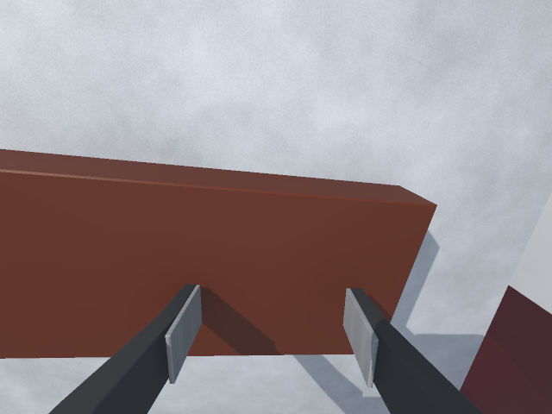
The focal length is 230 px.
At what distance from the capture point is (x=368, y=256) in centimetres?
12.4

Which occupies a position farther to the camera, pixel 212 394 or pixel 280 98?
pixel 212 394

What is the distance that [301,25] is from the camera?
0.111m

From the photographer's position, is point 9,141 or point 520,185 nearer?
point 9,141

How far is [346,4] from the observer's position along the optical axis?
109 millimetres

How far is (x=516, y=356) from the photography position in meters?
1.644

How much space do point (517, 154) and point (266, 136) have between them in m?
0.158

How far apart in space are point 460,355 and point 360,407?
0.110 m

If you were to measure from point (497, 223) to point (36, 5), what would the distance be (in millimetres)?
284

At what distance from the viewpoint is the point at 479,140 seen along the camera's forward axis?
141mm

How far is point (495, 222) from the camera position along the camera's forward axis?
166 mm

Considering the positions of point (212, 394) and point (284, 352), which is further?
point (212, 394)

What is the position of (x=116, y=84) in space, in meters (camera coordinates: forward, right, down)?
(0.113, -0.077, -0.059)

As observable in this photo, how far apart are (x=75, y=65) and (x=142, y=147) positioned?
4.3 centimetres

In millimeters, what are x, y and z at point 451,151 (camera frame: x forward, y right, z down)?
(142, 106, -34)

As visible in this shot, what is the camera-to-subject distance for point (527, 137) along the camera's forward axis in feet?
0.471

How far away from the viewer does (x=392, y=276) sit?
0.428 feet
